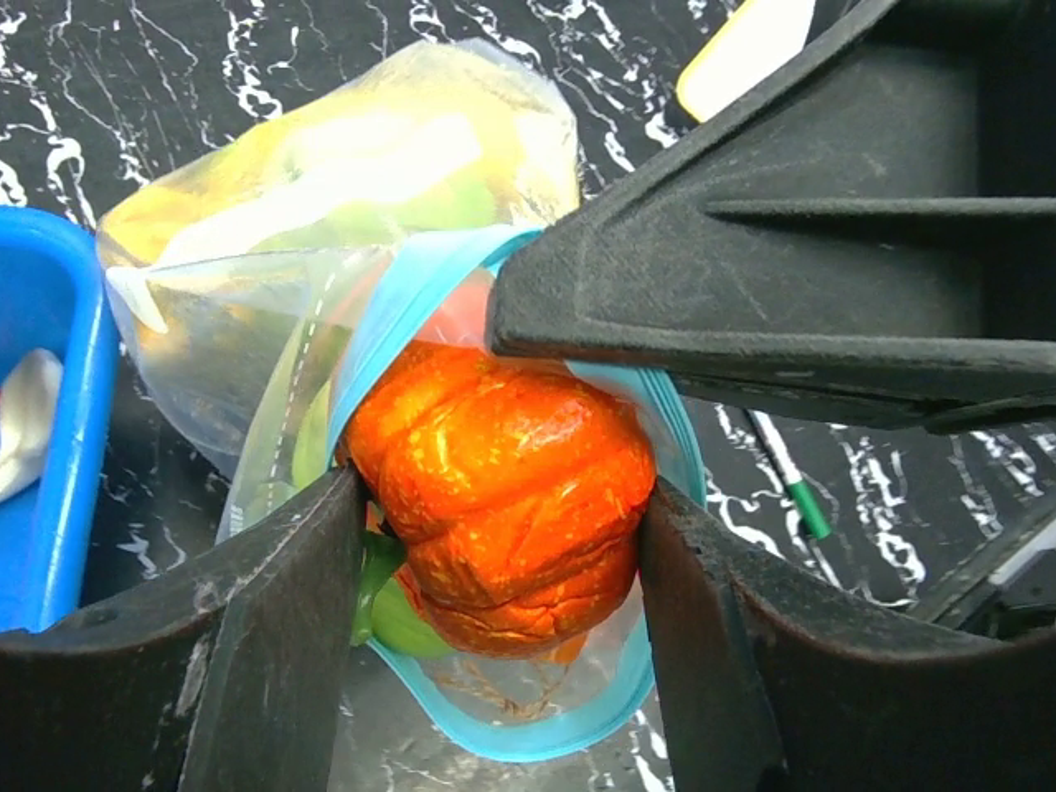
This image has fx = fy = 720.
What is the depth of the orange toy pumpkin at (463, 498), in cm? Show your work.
Physical size ≈ 4.8 cm
Endpoints: (365, 479), (634, 531)
Size in pixels = √((634 − 365)² + (531 − 479)²) = 274 px
Depth = focal length × physical size / size in pixels = 720 × 4.8 / 274 = 12.6 cm
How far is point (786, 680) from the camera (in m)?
0.073
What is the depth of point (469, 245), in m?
0.119
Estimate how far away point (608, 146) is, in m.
0.573
